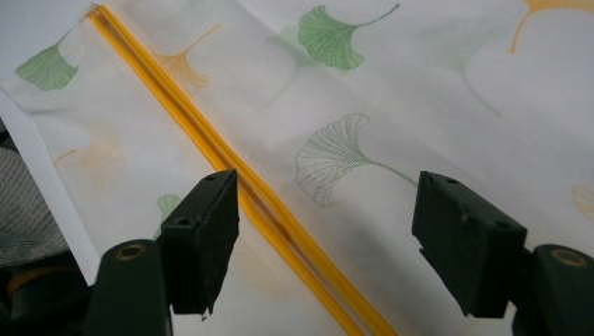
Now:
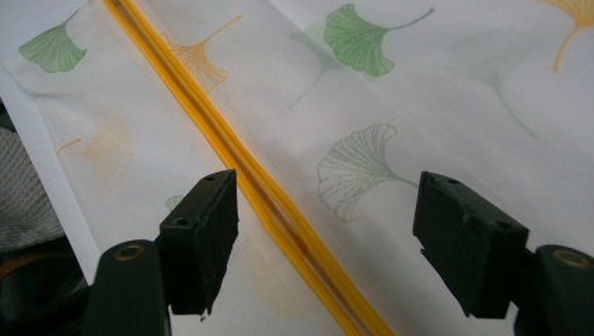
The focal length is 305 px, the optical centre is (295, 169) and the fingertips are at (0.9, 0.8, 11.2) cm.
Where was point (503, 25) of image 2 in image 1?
[464, 14]
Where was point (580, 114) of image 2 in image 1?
[538, 90]
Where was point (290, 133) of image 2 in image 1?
[269, 129]
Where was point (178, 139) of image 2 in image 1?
[166, 142]
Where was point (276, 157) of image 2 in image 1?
[257, 152]
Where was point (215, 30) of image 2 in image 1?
[196, 39]
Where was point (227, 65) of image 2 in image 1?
[208, 70]
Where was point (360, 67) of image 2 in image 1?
[332, 63]
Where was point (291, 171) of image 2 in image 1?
[272, 164]
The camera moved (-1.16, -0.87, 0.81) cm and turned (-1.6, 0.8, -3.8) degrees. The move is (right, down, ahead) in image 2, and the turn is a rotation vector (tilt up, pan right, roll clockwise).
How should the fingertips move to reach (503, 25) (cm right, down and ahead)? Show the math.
In image 1: (464, 14)
Lens distortion: small
With the camera's turn undone = (464, 14) rotated by (1.6, -0.8, 3.8) degrees = (471, 16)
Disparity in x = 471 - 503 = -32 px
Pixels from centre = 471 - 295 = 176 px
Depth = (focal length × move right - pixels from centre × move ahead) / disparity = (305 × (-1.16) - 176 × 0.81) / (-32) = (-353.8 - 142.56) / (-32) = -496.36 / (-32) = 15.5 cm
Right of the camera ≈ 10.7 cm
Down from the camera ≈ -7.4 cm
Offset = (right, down, depth) - fingertips = (10.7, -7.4, 15.5) - (0.9, 0.8, 11.2) = (9.8, -8.2, 4.3) cm
Between the fingers? no
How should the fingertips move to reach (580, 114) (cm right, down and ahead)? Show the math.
In image 1: (538, 90)
Lens distortion: small
With the camera's turn undone = (538, 90) rotated by (1.6, -0.8, 3.8) degrees = (538, 98)
Disparity in x = 538 - 580 = -42 px
Pixels from centre = 538 - 295 = 243 px
Depth = (focal length × move right - pixels from centre × move ahead) / disparity = (305 × (-1.16) - 243 × 0.81) / (-42) = (-353.8 - 196.83) / (-42) = -550.63 / (-42) = 13.1 cm
Right of the camera = (x - centre x) × depth / focal length = (580 - 295) × 13.1 / 305 = 12.2 cm
Down from the camera = (y - centre y) × depth / focal length = (114 - 169) × 13.1 / 305 = -2.4 cm
Offset = (right, down, depth) - fingertips = (12.2, -2.4, 13.1) - (0.9, 0.8, 11.2) = (11.3, -3.2, 1.9) cm
Between the fingers? no
